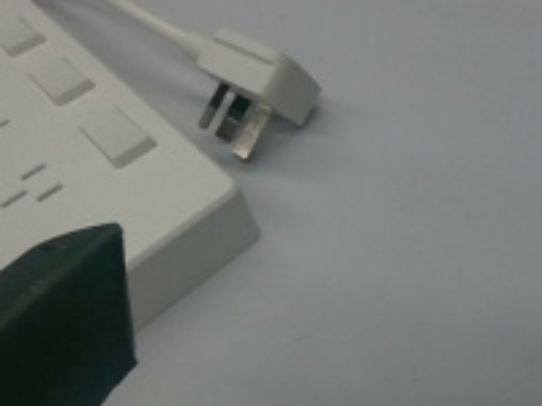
Seen from the camera, pixel (491, 25) lies at a depth of 248 millimetres.
Seen from the camera, pixel (211, 284) lies at a depth of 188 millimetres.
Seen from the camera, pixel (47, 107) lies at a depth of 227 millimetres.
Seen from the camera, the power strip at (14, 153) lies at a depth of 213 millimetres.
